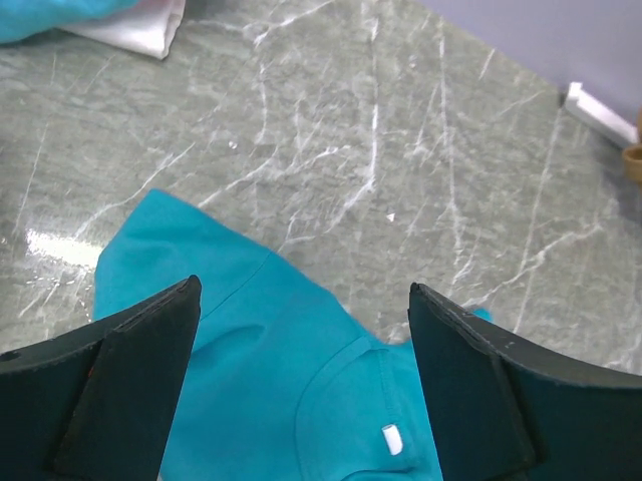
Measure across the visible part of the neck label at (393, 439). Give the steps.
Real size ≈ 2.9 cm
Edges: (388, 424), (398, 453)
Size in pixels = sqrt((398 - 388)^2 + (453 - 424)^2) = 31 px
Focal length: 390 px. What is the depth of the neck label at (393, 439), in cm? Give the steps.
Depth = focal length * real size / size in pixels = 390 * 2.9 / 31 = 36.5 cm
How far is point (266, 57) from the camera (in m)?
0.385
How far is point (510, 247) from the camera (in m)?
0.483
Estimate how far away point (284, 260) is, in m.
0.340
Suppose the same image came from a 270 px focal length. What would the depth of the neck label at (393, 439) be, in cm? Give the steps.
Depth = focal length * real size / size in pixels = 270 * 2.9 / 31 = 25.3 cm
